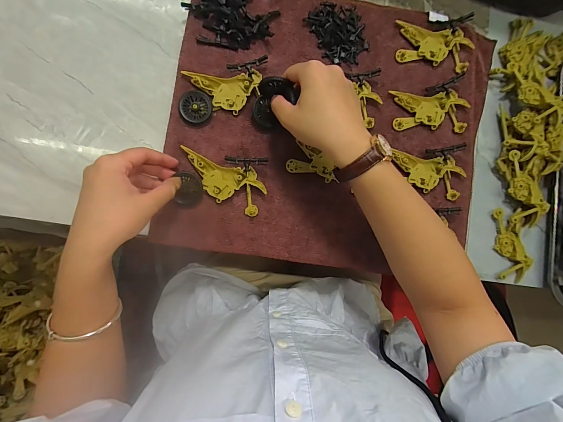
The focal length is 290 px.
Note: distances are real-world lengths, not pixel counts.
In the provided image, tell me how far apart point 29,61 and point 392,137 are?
437mm

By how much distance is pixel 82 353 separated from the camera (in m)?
0.25

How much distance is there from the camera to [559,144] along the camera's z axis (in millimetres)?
355

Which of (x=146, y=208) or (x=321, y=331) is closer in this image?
(x=146, y=208)

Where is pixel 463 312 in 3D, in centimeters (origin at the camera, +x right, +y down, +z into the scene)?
(16.5, 9.2, 25.9)

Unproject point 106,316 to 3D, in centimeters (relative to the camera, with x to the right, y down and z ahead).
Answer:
(-16.0, 9.7, 26.0)

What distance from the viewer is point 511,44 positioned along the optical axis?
14.85 inches

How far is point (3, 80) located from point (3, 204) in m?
0.14

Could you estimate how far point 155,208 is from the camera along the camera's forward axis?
0.899 feet

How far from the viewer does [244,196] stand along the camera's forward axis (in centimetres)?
33.8

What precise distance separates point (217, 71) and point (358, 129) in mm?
192

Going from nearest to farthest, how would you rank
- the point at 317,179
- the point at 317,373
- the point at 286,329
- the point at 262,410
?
the point at 262,410, the point at 317,373, the point at 286,329, the point at 317,179

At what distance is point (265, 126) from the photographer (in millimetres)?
341

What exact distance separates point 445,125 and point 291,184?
21.8 cm

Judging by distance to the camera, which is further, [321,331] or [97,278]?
[321,331]

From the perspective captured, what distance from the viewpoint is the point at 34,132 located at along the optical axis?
1.055 feet

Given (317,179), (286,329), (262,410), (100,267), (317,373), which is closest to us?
(262,410)

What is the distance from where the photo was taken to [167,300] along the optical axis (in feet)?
1.42

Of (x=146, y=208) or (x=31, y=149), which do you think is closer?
(x=146, y=208)

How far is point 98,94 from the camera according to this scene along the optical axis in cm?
33.1

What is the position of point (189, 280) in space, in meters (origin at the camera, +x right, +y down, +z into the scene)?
(-0.140, 0.106, 0.435)

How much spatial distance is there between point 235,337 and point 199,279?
0.533 ft

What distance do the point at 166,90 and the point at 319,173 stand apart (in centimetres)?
20.5
